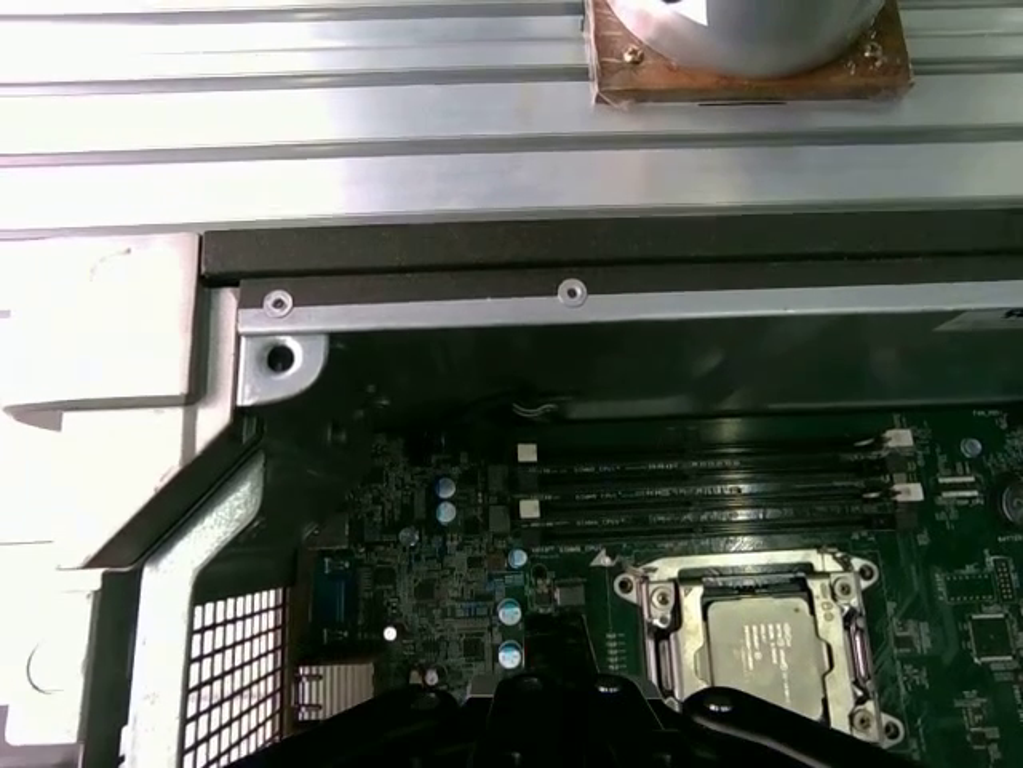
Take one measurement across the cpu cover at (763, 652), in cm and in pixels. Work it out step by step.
Actual span: about 8.3 cm
Edge pixels: (644, 659), (868, 646)
Span in pixels = sqrt((868 - 644)^2 + (659 - 646)^2) = 224 px
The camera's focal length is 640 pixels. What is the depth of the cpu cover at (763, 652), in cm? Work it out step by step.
Depth = focal length * actual span / span in pixels = 640 * 8.3 / 224 = 23.7 cm
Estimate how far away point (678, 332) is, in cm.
11.9
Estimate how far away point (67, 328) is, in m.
0.104
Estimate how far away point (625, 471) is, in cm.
24.9
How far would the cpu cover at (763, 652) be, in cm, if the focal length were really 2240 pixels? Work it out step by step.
Depth = focal length * actual span / span in pixels = 2240 * 8.3 / 224 = 83.0 cm
